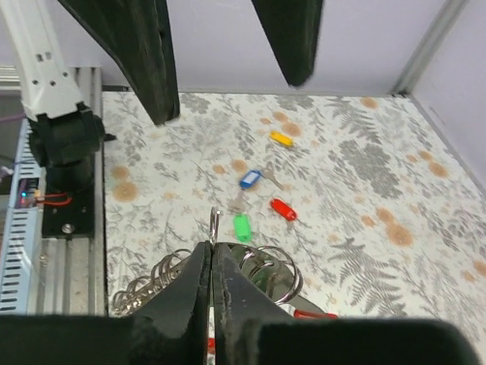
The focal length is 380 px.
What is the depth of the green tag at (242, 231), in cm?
61.1
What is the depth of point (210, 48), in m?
0.779
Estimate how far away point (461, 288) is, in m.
0.579
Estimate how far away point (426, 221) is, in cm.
65.5
